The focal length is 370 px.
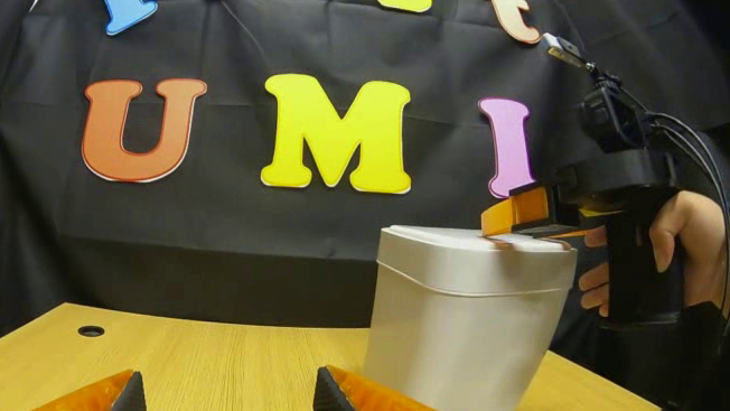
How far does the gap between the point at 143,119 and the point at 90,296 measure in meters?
0.48

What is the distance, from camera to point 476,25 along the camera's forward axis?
0.91 meters

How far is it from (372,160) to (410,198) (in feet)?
0.42

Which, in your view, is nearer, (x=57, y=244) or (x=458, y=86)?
(x=57, y=244)

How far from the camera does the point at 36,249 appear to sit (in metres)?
0.55

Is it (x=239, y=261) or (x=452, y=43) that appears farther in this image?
(x=452, y=43)

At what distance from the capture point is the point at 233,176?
0.72 metres

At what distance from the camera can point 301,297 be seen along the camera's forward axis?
0.73 m

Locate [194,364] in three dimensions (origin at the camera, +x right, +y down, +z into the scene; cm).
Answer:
(-24.9, 28.6, 46.1)

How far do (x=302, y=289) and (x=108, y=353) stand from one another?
42.2cm

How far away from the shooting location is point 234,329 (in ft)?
2.13

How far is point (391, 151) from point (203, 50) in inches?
20.29

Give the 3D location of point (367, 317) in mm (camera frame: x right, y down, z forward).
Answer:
(18, 280, 774)

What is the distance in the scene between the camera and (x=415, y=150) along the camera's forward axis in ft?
2.71

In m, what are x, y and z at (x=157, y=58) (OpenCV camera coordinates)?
(-0.457, -0.417, 0.687)

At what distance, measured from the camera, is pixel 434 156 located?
2.748 ft

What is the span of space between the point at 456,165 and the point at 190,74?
662mm

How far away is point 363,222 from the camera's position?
78.2cm

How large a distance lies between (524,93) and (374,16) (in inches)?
18.55

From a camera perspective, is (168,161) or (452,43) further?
(452,43)

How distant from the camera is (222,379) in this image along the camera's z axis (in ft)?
1.43
